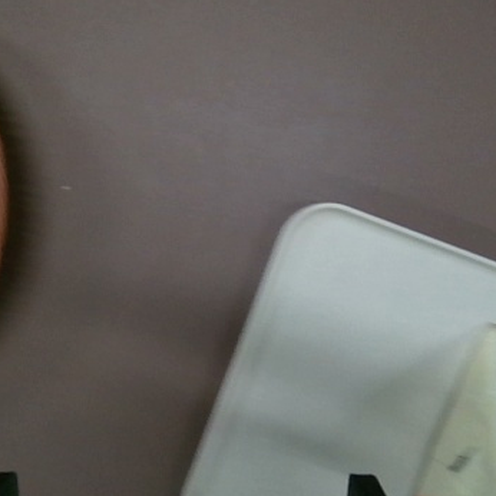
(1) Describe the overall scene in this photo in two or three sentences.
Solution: A white, flat, tray-like item with a rounded corner lies on a plain brownish-grey surface, with a pale cream object resting on it at the right edge. Part of a reddish-brown object shows at the left edge. Dark gripper tips are just visible along the bottom.
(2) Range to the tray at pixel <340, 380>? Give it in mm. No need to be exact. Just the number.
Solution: 393
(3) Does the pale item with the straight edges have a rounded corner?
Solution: Yes, it does.
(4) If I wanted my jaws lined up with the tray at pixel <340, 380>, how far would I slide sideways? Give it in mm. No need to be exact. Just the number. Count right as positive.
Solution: 92
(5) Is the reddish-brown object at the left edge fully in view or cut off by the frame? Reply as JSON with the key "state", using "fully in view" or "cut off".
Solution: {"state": "cut off"}
